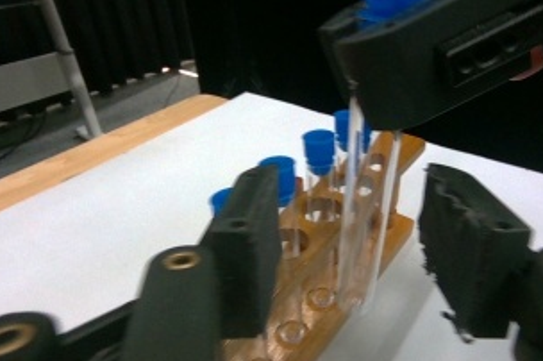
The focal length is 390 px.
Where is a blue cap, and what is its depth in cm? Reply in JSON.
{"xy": [317, 138], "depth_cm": 19.3}
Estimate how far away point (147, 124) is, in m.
0.52
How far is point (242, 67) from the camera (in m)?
1.44
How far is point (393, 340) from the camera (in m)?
0.24
